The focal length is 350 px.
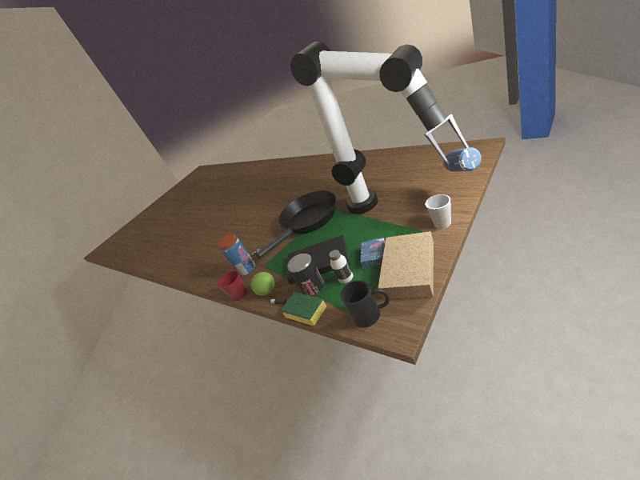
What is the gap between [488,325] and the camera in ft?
5.711

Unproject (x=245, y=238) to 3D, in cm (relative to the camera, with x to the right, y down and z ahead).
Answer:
(-30.9, -0.5, 144.1)

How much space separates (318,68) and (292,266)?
1.814 feet

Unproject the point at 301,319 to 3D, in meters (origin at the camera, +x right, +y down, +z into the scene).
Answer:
(-0.051, 0.217, 0.950)

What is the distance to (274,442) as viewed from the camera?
5.582ft

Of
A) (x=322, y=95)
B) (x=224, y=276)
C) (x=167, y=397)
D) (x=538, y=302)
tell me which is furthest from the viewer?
(x=167, y=397)

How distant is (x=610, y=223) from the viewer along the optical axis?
1920 mm

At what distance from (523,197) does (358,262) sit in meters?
1.815

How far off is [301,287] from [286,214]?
46.5 centimetres

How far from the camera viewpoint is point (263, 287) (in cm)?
107.0

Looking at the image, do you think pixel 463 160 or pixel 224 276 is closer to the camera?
pixel 463 160

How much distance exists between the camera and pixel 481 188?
1.110 m

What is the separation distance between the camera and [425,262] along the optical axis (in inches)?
35.24

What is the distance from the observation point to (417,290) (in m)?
0.859

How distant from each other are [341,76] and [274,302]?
67.9 cm

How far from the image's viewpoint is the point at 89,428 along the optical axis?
223.7 centimetres

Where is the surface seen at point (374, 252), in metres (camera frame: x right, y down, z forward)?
(0.159, 0.037, 1.028)

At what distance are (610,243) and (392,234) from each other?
148.6cm

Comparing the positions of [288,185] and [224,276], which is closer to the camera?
[224,276]

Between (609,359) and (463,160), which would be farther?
(609,359)

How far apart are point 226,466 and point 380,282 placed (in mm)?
1416

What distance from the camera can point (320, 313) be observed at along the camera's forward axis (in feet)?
3.122

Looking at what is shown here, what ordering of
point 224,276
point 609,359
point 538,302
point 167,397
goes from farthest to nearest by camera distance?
1. point 167,397
2. point 538,302
3. point 609,359
4. point 224,276
